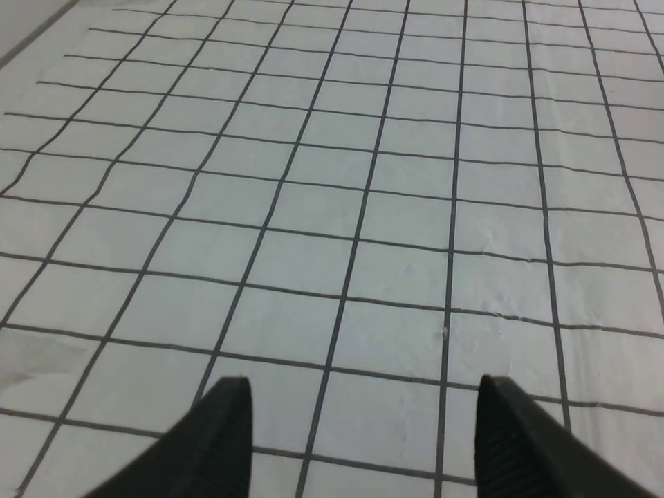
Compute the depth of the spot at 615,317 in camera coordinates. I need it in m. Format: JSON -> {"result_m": 0.287}
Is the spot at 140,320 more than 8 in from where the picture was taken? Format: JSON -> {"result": true}
